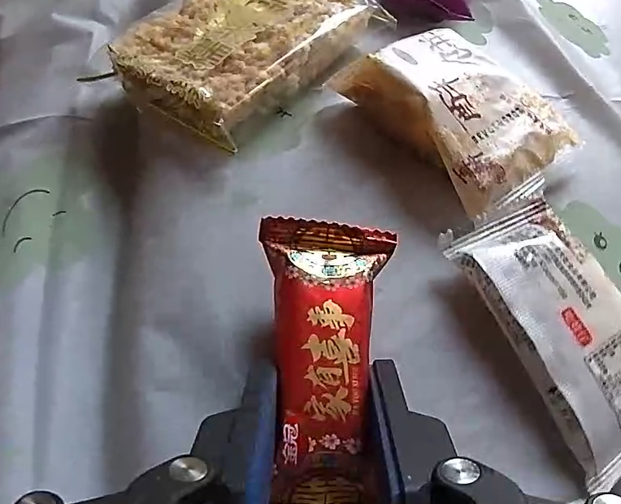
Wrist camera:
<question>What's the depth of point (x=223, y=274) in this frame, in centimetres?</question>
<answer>14.7 cm.</answer>
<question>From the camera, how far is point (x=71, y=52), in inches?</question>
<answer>8.1 in.</answer>
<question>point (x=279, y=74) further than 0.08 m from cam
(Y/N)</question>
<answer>Y.</answer>
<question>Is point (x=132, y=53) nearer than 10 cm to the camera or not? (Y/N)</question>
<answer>N.</answer>
